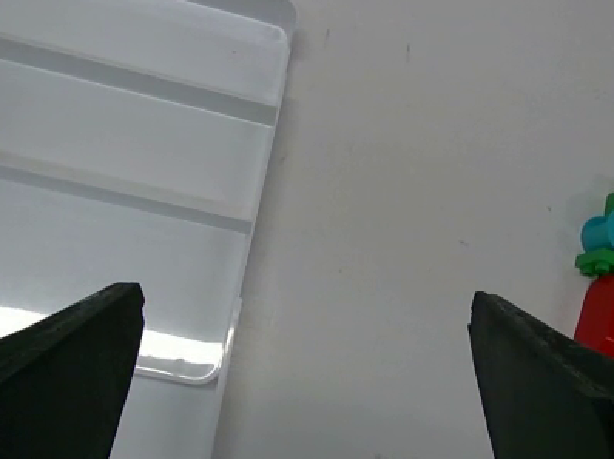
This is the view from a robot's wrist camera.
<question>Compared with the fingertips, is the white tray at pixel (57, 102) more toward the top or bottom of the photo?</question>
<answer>top</answer>
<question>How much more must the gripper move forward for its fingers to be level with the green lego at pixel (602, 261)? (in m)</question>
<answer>0.178</answer>
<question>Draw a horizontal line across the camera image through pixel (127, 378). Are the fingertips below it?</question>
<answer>no</answer>
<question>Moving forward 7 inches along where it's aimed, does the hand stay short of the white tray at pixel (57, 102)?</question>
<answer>yes</answer>
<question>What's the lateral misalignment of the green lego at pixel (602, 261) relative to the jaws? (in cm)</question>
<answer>right by 20.0</answer>
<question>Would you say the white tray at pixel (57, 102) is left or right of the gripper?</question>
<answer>left</answer>
